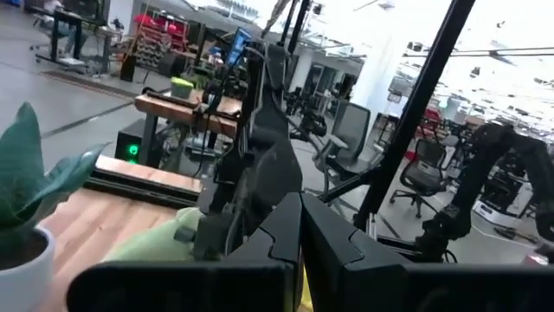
The spot at pixel column 488, row 211 is at a depth of 4.46 meters.
The spot at pixel column 306, row 242 is at a depth of 0.09 meters.
Straight-line distance, the spot at pixel column 13, row 145 to the spot at pixel column 488, row 211: 5.60 meters.
The depth of the spot at pixel column 428, row 137 exceeds that of the spot at pixel column 482, row 136 by 4.11 meters.
The spot at pixel column 13, row 145 appears at a camera distance of 0.36 meters.
Going straight from the spot at pixel column 482, row 136 to the spot at pixel column 354, row 111 covers 2.52 meters.
In this photo, of the spot at pixel column 354, row 111 and the spot at pixel column 357, row 21, the one closer to the camera is the spot at pixel column 354, row 111.
Going straight from the spot at pixel column 357, row 21 to the spot at pixel column 306, row 242 covers 5.56 meters.
